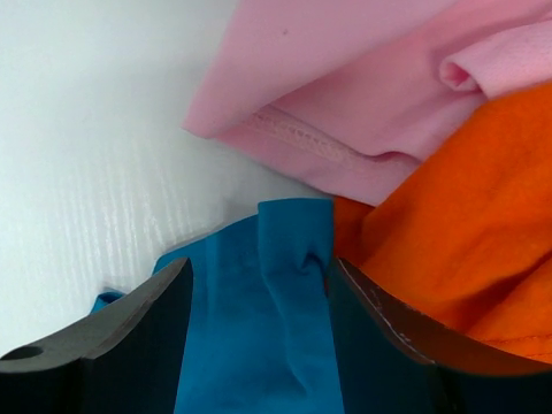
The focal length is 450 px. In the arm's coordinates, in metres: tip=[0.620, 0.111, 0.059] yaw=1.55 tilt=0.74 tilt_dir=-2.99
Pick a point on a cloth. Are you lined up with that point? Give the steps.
Cloth: pixel (366, 44)
Going straight down, the gripper lands at: (266, 255)
Offset right in the picture ≈ 0.034 m
Offset up in the picture ≈ 0.074 m
Picture right, in the arm's axes = (cos(yaw), sin(yaw)) = (cos(1.55), sin(1.55)) = (0.021, 1.000)
Picture up, in the arm's axes = (-sin(yaw), cos(yaw)) = (-1.000, 0.021)
Move = offset right × picture right + offset up × picture up = 0.034 × (0.021, 1.000) + 0.074 × (-1.000, 0.021) = (-0.073, 0.036) m
New position = tip + move = (0.620, 0.111) + (-0.073, 0.036) = (0.547, 0.147) m
Distance to move = √((-0.073)² + 0.036²) = 0.081 m
Lined up (within 0.02 m)? 0.081 ≥ 0.02, so no
